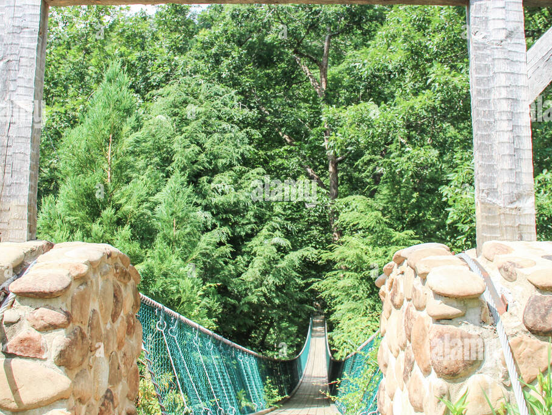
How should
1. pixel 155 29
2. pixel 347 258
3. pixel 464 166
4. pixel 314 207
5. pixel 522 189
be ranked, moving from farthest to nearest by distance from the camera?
1. pixel 155 29
2. pixel 314 207
3. pixel 347 258
4. pixel 464 166
5. pixel 522 189

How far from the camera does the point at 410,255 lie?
195cm

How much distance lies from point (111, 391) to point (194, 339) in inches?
85.4

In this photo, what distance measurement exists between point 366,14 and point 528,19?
675 cm

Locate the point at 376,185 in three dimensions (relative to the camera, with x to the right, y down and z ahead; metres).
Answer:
(1.97, -0.43, 10.56)

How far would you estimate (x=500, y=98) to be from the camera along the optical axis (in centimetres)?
218

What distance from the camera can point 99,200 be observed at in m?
5.72

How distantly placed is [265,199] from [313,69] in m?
5.68

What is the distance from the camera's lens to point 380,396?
7.96 feet

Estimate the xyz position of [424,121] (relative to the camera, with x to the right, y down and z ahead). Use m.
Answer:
(2.17, -1.25, 7.81)

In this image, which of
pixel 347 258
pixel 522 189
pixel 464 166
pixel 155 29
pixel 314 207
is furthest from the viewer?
pixel 155 29

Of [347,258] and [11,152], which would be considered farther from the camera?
[347,258]

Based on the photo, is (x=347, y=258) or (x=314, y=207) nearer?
(x=347, y=258)

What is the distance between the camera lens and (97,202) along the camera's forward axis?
5.73 m

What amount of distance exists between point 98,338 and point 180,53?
1236cm

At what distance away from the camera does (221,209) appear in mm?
9524

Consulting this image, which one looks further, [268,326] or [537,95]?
[268,326]

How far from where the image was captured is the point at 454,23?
7.09m

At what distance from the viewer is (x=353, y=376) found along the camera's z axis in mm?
5005

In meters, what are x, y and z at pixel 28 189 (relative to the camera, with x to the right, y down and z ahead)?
(-0.99, -0.07, 2.17)

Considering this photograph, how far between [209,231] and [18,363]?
312 inches

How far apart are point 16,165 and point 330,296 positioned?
788 centimetres

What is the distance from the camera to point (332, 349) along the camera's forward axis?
9.45m
